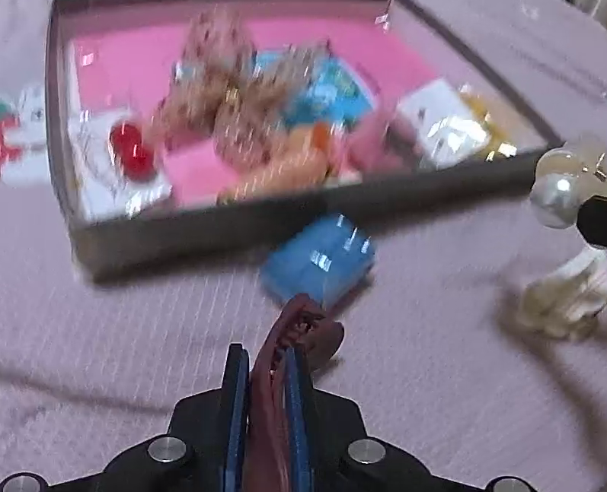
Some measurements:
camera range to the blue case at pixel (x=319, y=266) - 0.197 m.
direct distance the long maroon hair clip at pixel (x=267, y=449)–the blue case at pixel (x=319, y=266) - 0.102 m.
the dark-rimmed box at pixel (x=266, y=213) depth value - 0.198 m.
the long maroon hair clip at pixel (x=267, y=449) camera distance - 0.104 m.
